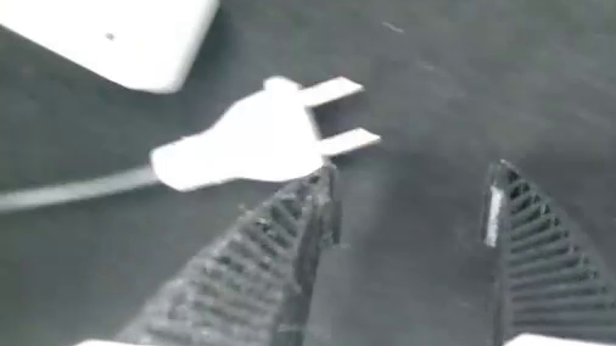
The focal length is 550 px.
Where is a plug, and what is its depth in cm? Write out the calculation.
Location: (262, 141)
Endpoints: (247, 97), (276, 181)
Size in pixels = sqrt((276 - 247)^2 + (181 - 97)^2) = 89 px
Physical size ≈ 2.2 cm
Depth = focal length * physical size / size in pixels = 550 * 2.2 / 89 = 13.6 cm
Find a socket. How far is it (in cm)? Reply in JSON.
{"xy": [104, 10], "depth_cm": 12.7}
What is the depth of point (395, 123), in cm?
14.2
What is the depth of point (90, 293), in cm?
14.5
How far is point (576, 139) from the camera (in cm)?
14.1
